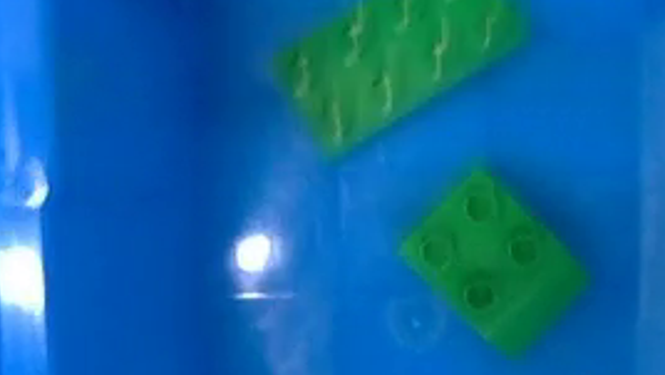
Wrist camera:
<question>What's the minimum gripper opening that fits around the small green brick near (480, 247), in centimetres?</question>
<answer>approx. 3.0 centimetres</answer>
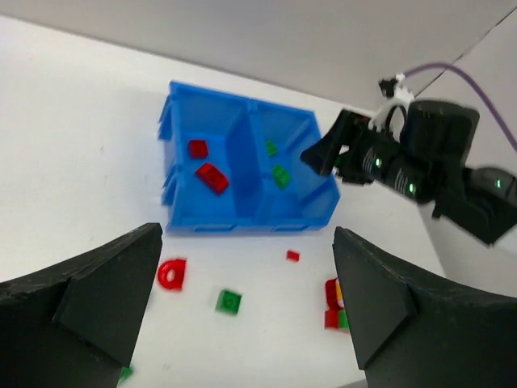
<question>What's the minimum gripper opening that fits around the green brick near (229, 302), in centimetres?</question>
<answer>approx. 3.6 centimetres</answer>
